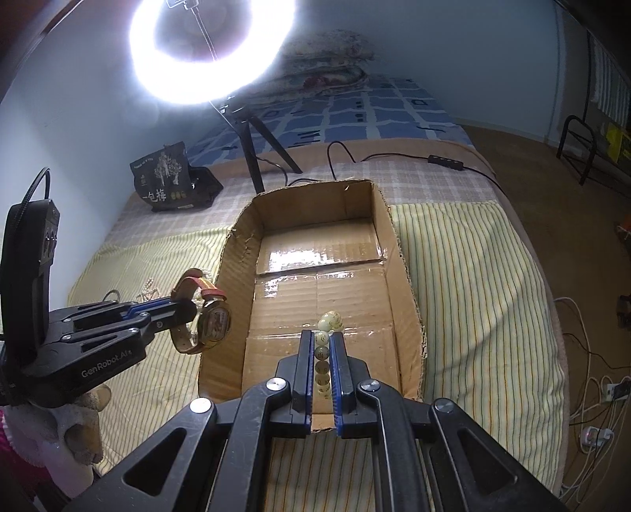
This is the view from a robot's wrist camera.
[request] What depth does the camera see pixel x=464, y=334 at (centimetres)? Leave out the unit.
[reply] 20.9
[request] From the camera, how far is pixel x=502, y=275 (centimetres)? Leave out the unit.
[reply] 23.0
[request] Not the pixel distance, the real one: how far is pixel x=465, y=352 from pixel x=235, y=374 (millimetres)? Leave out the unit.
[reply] 228
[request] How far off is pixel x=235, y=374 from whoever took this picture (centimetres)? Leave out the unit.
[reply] 21.6
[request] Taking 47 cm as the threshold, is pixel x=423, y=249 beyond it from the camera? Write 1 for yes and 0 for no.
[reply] 0
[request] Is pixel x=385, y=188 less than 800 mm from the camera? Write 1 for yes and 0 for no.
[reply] 1
